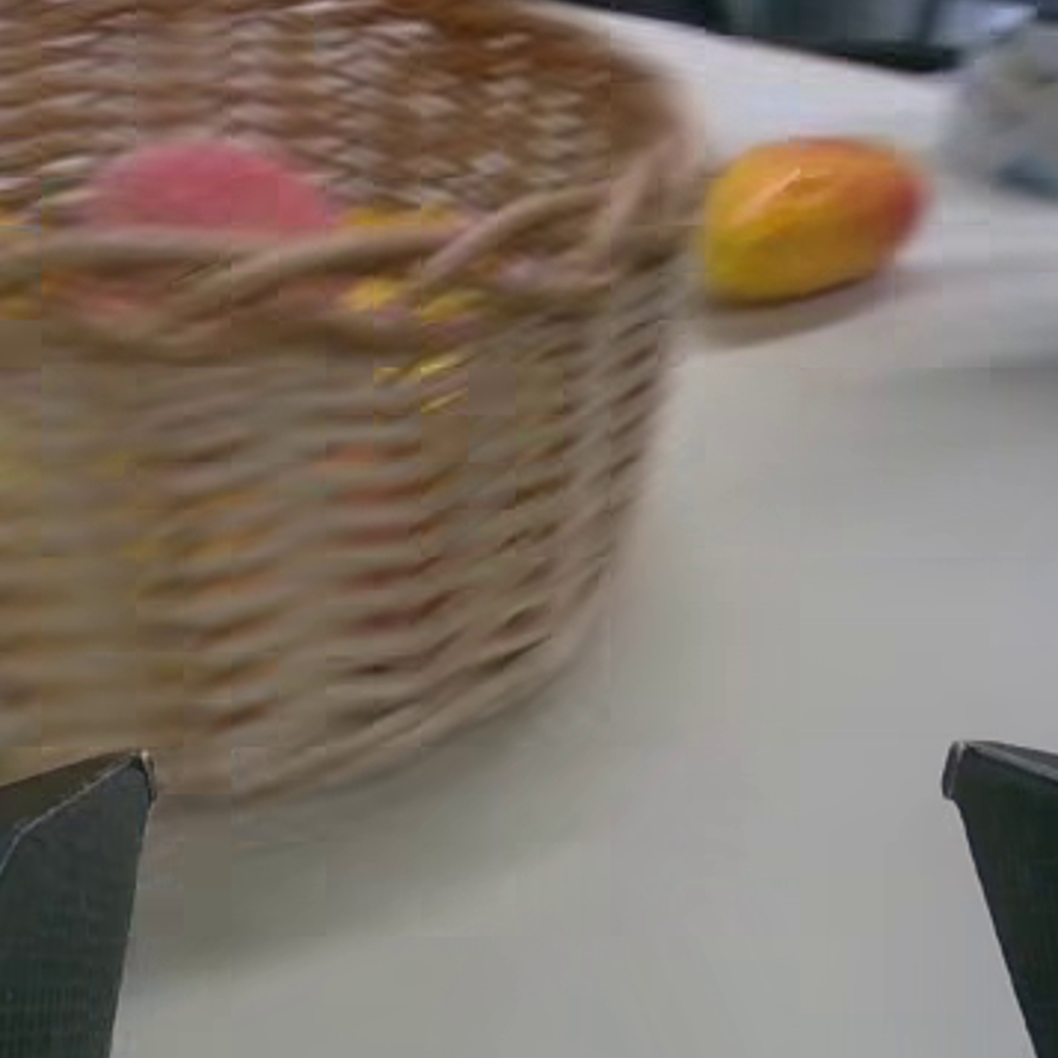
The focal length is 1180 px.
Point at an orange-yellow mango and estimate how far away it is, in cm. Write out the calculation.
Position in the image: (804, 217)
Opposite edges: (807, 137), (820, 294)
Size in pixels = √((820 - 807)² + (294 - 137)²) = 158 px
Physical size ≈ 5.4 cm
Depth = focal length · physical size / size in pixels = 1180 · 5.4 / 158 = 40.3 cm
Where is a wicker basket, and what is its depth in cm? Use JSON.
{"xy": [277, 552], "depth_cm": 17.1}
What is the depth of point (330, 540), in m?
0.172
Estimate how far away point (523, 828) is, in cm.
21.7
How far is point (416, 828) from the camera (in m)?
0.216
